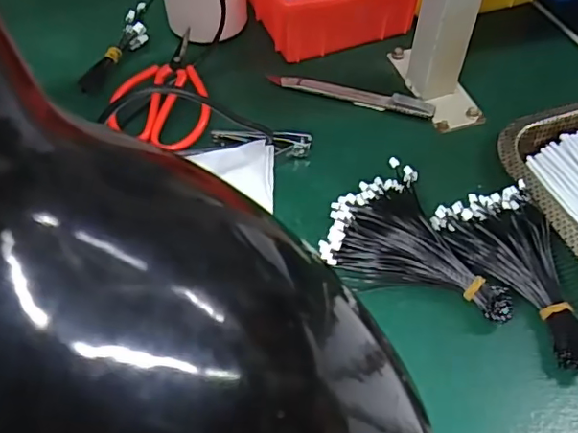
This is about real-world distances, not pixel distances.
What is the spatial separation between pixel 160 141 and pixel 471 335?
260 mm

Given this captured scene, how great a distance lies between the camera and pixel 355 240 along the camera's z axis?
1.167 feet

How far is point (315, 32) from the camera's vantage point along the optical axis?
0.453 meters

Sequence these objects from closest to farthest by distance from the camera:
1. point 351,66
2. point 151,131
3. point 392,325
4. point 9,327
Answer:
point 9,327, point 392,325, point 151,131, point 351,66

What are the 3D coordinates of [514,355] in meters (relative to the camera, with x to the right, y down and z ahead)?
(0.133, 0.082, 0.325)

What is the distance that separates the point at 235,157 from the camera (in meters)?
0.402

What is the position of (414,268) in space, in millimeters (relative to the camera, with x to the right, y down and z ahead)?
(77, 32, 340)

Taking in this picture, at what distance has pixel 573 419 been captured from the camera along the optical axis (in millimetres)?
300

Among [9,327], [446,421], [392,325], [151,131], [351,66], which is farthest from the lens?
[351,66]

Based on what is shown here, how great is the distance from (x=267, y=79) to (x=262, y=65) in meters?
0.019

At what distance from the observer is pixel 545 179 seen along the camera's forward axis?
0.383m

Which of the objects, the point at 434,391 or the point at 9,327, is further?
the point at 434,391

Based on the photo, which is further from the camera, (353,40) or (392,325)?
(353,40)

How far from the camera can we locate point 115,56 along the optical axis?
0.466 m

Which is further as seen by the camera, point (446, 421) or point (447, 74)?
point (447, 74)

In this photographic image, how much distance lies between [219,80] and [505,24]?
27.8 cm

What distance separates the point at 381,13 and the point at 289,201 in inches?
7.72

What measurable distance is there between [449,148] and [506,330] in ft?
0.491

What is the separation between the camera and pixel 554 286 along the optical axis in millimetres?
338

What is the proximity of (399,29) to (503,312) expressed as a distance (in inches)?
10.86

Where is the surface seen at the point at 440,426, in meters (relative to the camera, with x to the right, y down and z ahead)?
(0.083, 0.115, 0.302)

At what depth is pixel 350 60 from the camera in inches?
18.83

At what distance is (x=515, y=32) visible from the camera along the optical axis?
513 millimetres
